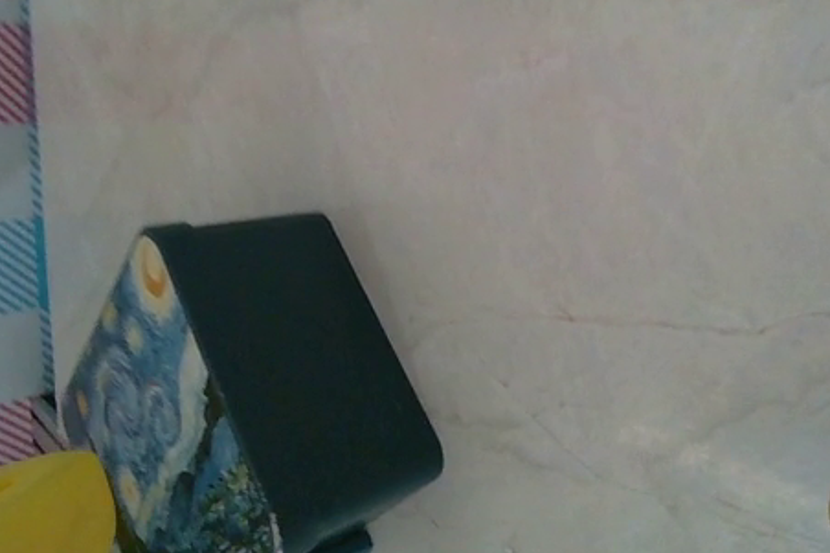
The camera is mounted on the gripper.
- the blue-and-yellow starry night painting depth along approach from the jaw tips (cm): 15.4
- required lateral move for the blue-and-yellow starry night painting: left
